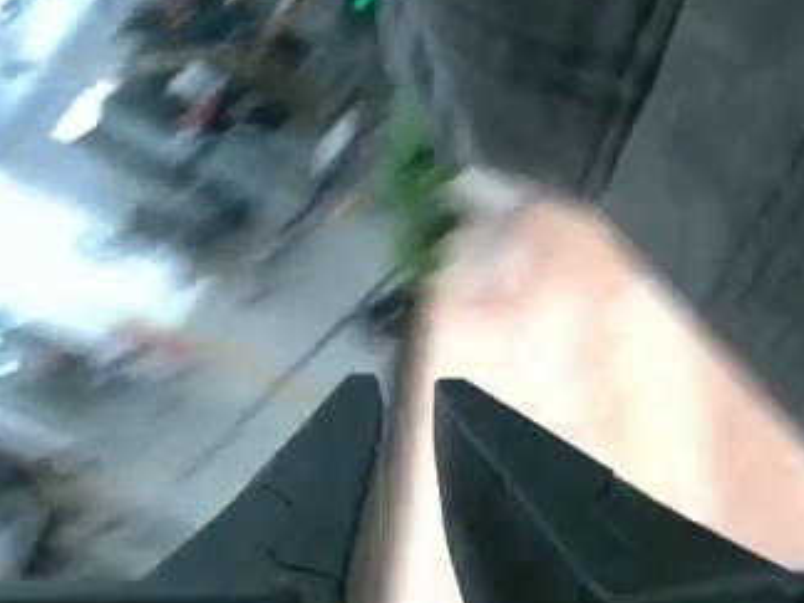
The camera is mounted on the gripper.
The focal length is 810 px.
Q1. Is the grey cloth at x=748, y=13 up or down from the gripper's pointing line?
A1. It's up.

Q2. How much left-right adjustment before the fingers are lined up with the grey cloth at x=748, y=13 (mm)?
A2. Something like 70 mm to the right.

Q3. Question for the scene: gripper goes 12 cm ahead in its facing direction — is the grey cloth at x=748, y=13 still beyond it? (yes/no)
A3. No.

